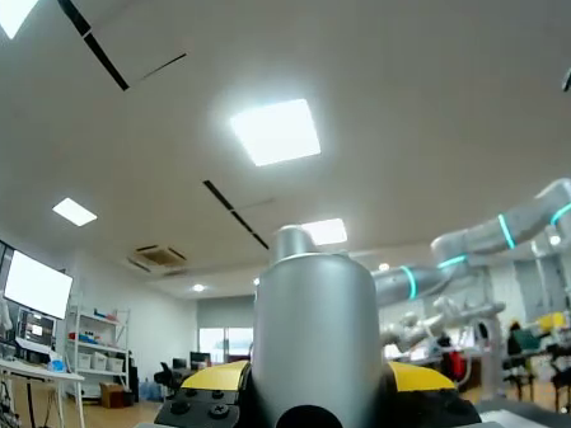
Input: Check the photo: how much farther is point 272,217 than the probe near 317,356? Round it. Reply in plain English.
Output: 10 ft behind.
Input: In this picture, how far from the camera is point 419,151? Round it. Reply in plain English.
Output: It's 7 ft away.
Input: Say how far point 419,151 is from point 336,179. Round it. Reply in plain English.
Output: It comes to 3 ft.
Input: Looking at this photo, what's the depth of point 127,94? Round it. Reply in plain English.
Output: I'd say 5 ft.
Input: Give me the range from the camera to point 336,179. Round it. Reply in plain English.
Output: Approximately 9 ft.
